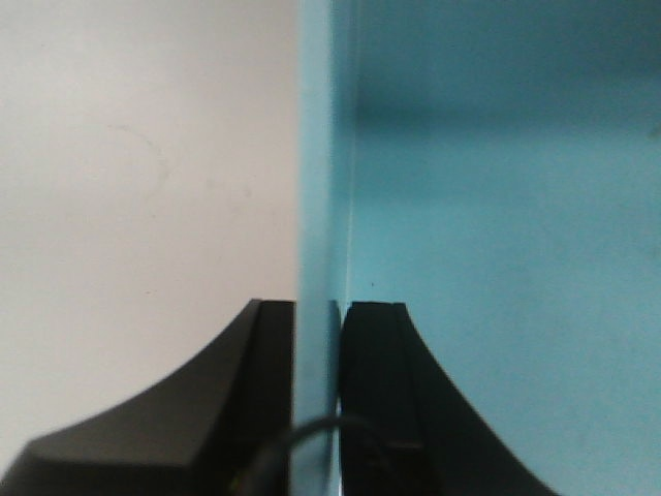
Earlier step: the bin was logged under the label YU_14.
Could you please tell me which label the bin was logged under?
YU_14

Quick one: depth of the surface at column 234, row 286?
Its depth is about 268 millimeters.

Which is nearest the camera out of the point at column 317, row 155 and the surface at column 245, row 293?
The point at column 317, row 155 is the nearer one.

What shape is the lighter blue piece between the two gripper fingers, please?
A long, narrow, straight strip

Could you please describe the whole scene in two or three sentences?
A blue upright edge or divider runs from the top to the bottom of the view, with a pale, off-white surface on its left and a smooth blue surface on its right. Two dark gripper fingers reach up from the bottom, one on each side of the edge. The picture is somewhat blurry, and a darker shaded area covers the top of the blue surface.

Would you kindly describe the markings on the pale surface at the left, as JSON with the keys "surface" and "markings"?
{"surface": "pale off-white", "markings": "a few faint smudges and small specks"}

